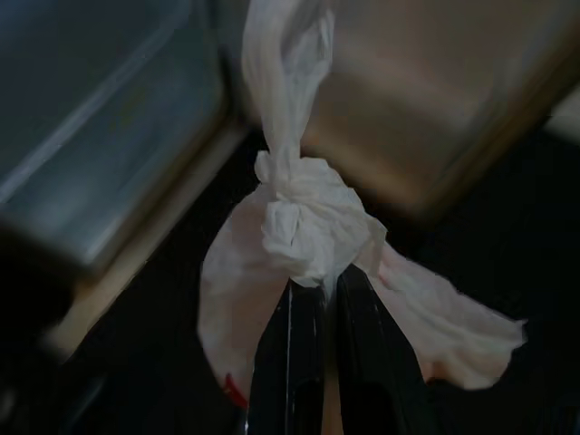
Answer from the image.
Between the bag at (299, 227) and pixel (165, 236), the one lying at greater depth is pixel (165, 236).
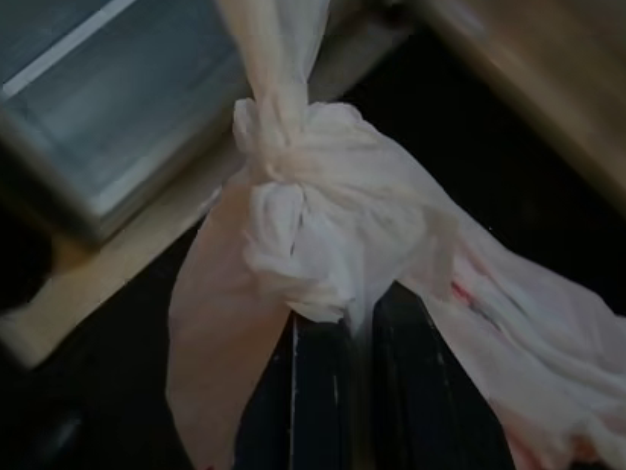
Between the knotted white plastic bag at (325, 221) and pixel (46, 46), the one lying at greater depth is pixel (46, 46).
